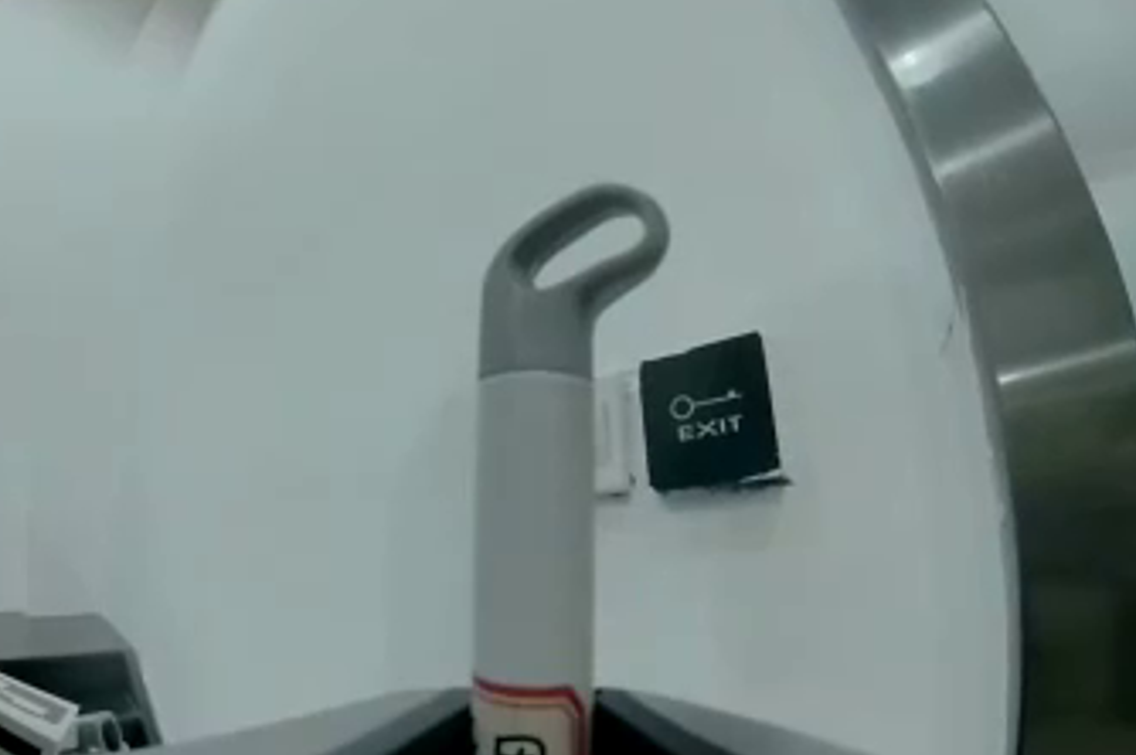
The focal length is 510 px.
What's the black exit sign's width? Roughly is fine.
8 cm

